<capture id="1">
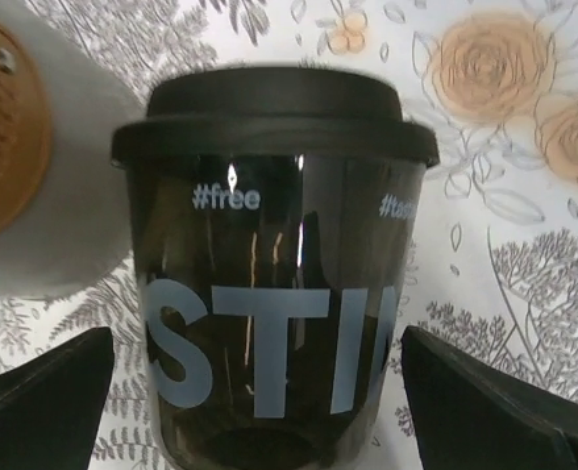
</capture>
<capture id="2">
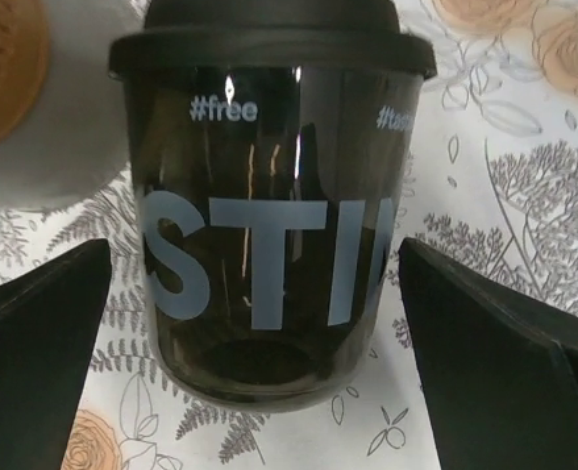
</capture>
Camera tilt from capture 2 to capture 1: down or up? Up
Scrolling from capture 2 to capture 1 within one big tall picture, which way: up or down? Up
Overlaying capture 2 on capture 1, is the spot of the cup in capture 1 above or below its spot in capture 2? Below
